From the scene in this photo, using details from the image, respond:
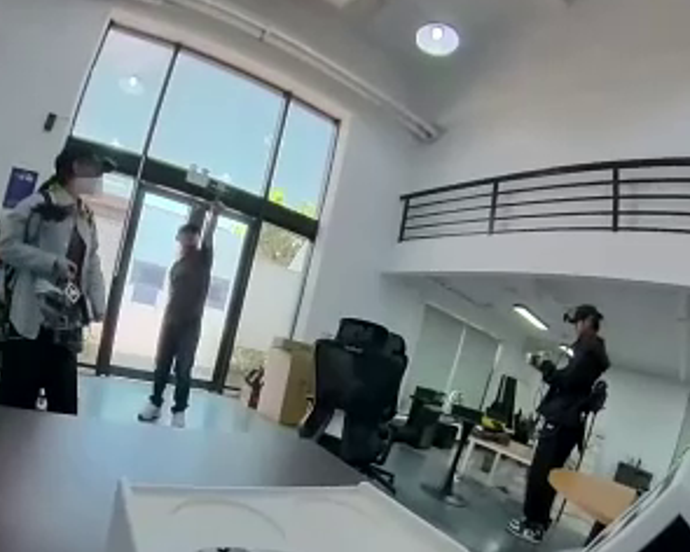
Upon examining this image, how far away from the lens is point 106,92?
3.66 m

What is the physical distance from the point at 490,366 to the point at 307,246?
5.19m

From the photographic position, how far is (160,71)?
162.56 inches

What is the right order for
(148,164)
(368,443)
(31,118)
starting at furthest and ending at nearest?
1. (148,164)
2. (31,118)
3. (368,443)

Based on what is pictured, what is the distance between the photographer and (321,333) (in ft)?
17.27

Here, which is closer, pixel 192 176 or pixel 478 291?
pixel 192 176

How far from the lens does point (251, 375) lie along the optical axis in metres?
4.42

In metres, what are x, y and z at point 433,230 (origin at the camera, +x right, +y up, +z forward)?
(1.343, 0.702, 5.716)

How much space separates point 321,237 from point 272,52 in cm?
276.6

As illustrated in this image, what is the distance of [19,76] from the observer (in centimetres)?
280.0

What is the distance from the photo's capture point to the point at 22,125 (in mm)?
2818

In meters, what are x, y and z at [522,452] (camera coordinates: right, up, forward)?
(2.145, -1.848, 3.763)

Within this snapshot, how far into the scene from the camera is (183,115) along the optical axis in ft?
14.19

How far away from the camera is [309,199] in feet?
18.13

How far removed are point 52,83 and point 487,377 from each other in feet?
30.27

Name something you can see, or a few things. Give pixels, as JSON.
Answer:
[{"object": "box", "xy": [284, 525]}]

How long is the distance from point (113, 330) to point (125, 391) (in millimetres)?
887

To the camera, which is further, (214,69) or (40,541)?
(214,69)
